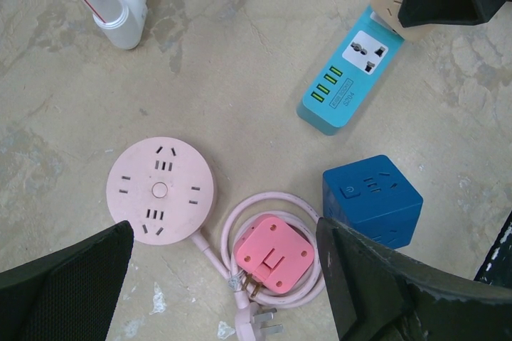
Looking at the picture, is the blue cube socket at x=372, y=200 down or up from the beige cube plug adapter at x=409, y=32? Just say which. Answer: down
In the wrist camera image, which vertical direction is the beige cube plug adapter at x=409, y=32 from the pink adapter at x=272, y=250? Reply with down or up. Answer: up
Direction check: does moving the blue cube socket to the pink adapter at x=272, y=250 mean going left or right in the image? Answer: left
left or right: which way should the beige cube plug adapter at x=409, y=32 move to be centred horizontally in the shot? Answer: left
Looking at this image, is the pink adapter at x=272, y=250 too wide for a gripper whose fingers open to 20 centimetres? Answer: no
